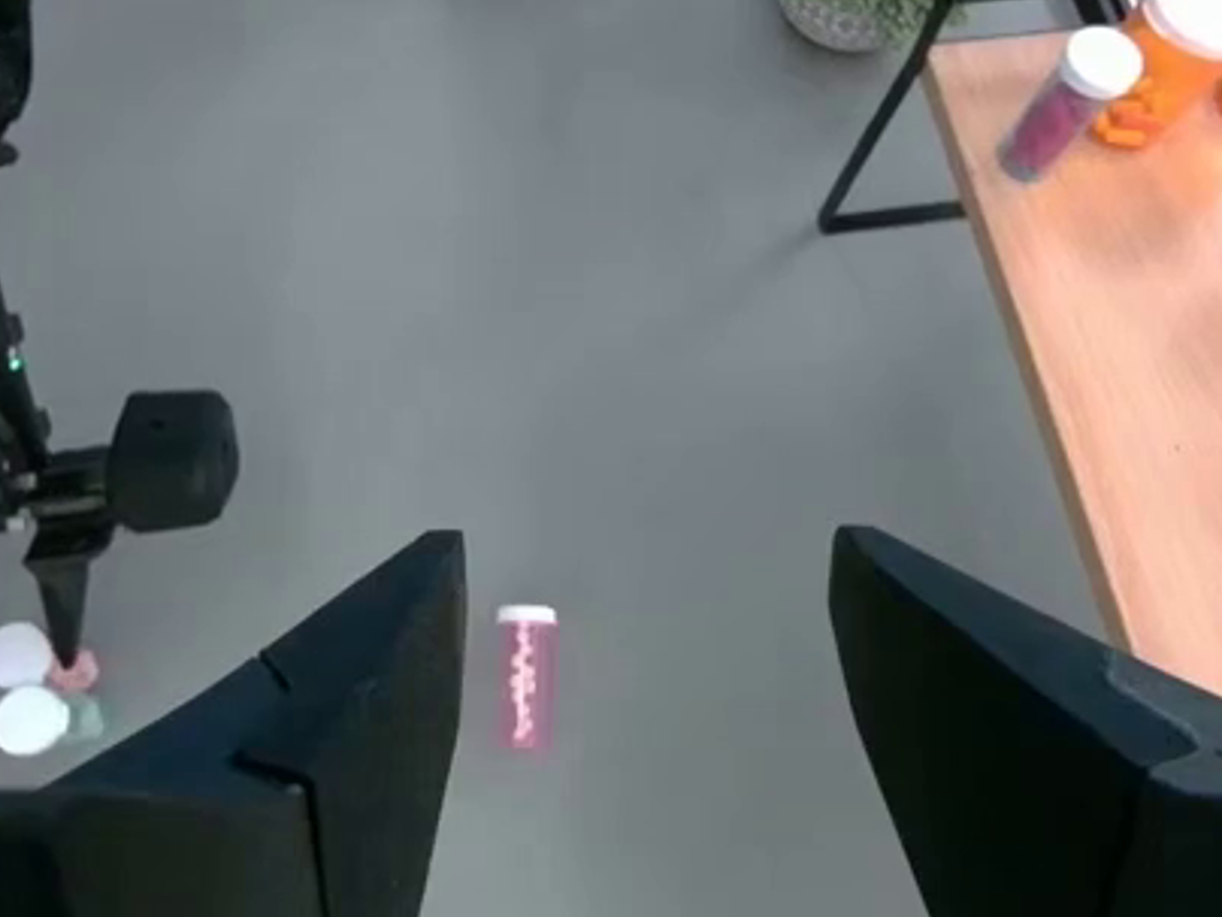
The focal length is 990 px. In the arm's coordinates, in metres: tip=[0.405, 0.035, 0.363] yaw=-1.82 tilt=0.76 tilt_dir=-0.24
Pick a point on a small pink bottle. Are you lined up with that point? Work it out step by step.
Small pink bottle: at (521, 676)
Going straight down, the gripper lands at: (604, 773)
Error right in the picture ≈ -0.038 m
Error up in the picture ≈ 0.042 m
Picture right, in the arm's axes = (cos(yaw), sin(yaw)) = (cos(-1.82), sin(-1.82)) = (-0.247, -0.969)
Picture up, in the arm's axes = (-sin(yaw), cos(yaw)) = (0.969, -0.247)
Move = error right · picture right + error up · picture up = -0.038 · (-0.247, -0.969) + 0.042 · (0.969, -0.247) = (0.050, 0.026) m
New position = tip + move = (0.405, 0.035) + (0.050, 0.026) = (0.455, 0.061) m
Length of the move = √(0.050² + 0.026²) = 0.056 m
Lined up (within 0.02 m)? 0.056 ≥ 0.02, so no
